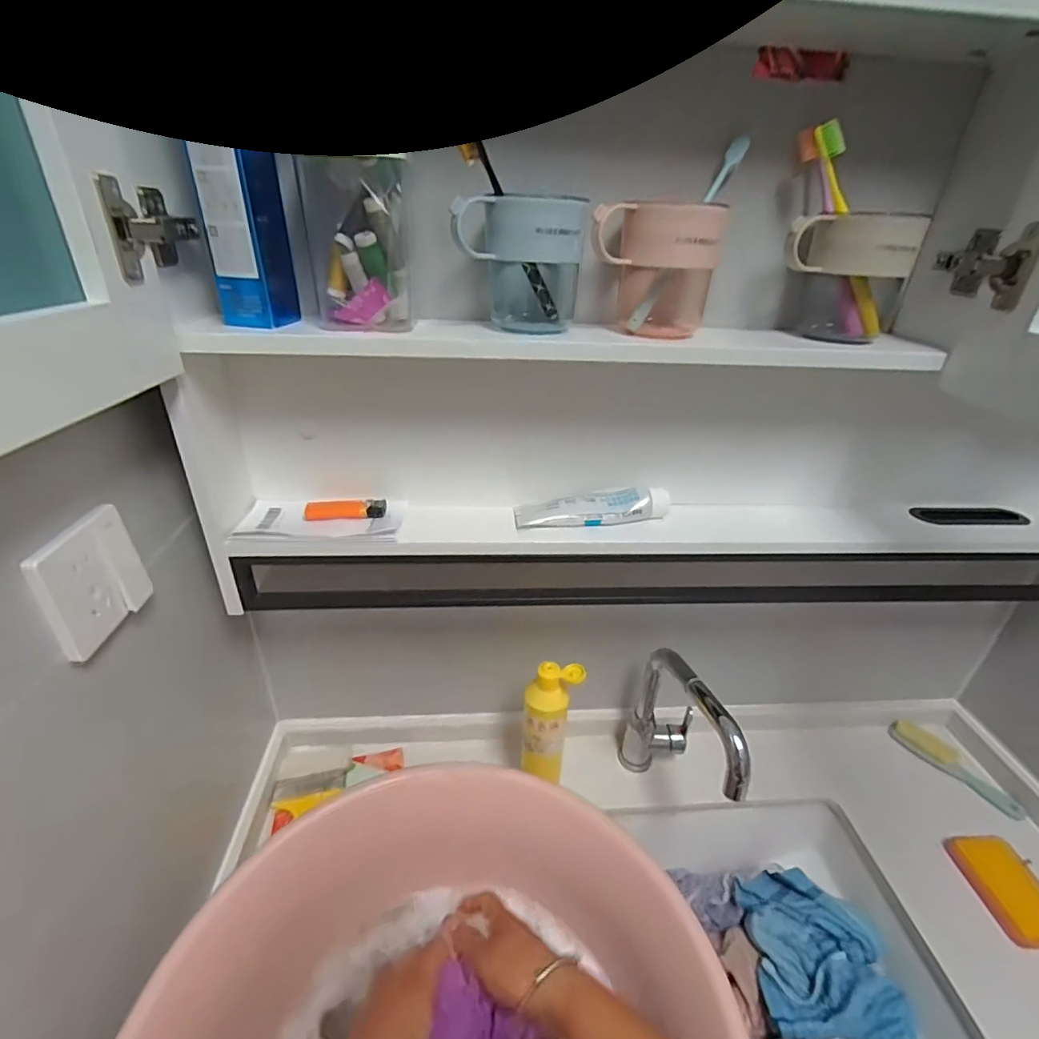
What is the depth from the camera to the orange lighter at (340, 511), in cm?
54.2
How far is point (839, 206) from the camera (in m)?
0.442
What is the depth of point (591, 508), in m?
0.543
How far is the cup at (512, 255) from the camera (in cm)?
44.8
